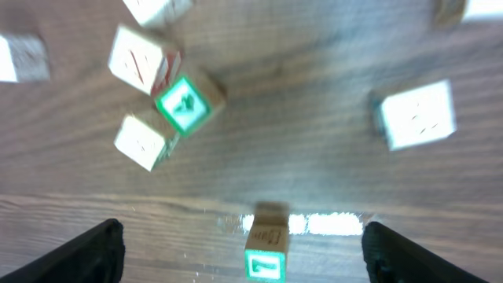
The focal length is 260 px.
For the separate green-topped cube seen at (189,102), the width is 3.9 centimeters.
The segment joining the green-bordered cube seen at (266,248) and the separate green-topped cube seen at (189,102) has a length of 11.6 centimeters.
Relative to the camera, the separate green-topped cube seen at (189,102) sits at a depth of 15.9 centimeters.
